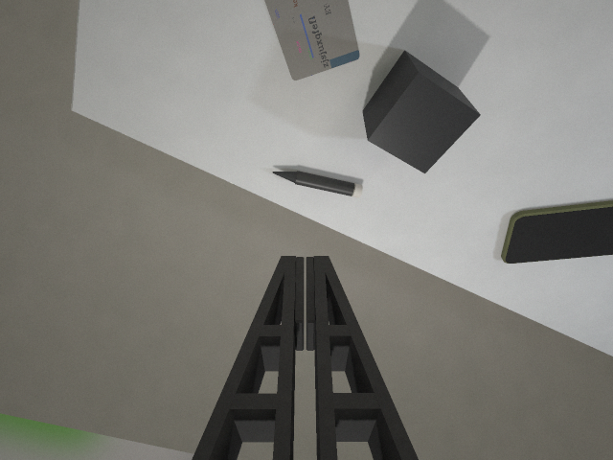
[request] Approach-axis distance from fingertips to the marker located at (322, 183), please.
[reply] 19.2 cm
[request] Does the extended centerline of the gripper come within 5 cm of the cube located at (417, 113)? Yes or no?
[reply] no
[request] Question for the scene: gripper goes 30 cm ahead in its facing direction — is the phone located at (559, 233) still beyond it? Yes or no?
[reply] no
[request] Check: the phone located at (559, 233) lies to the left of the end effector? Yes or no?
[reply] no
[request] The card located at (313, 34): how far in front of the fingers, along the direction the hand points?
[reply] 20.5 cm
[request] Is it a move to the right to line the TCP up with the marker located at (322, 183)? Yes or no?
[reply] yes
